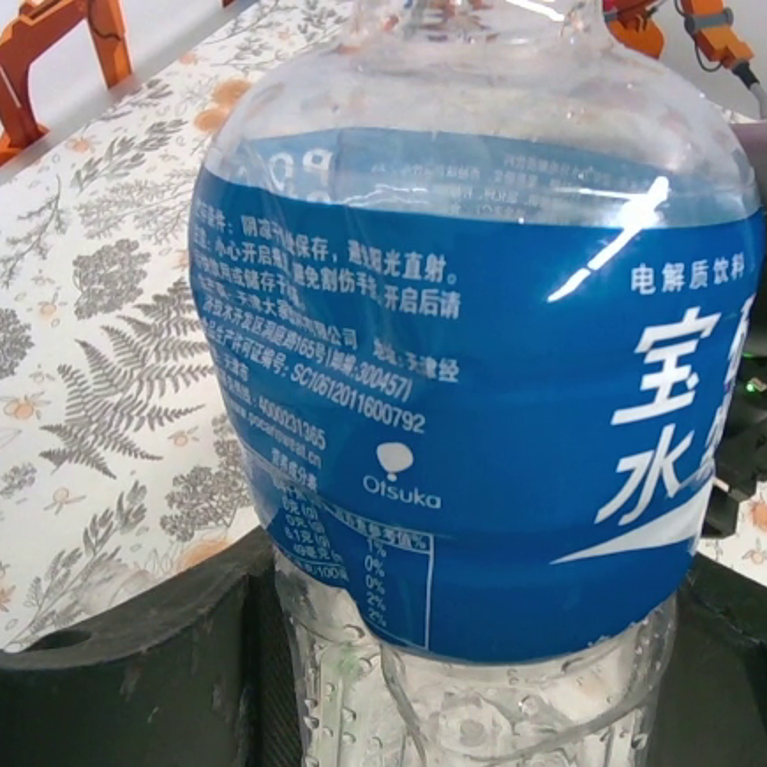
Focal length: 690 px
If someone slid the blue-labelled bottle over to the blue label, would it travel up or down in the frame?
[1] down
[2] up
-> 1
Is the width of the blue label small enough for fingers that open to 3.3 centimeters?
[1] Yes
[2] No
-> 2
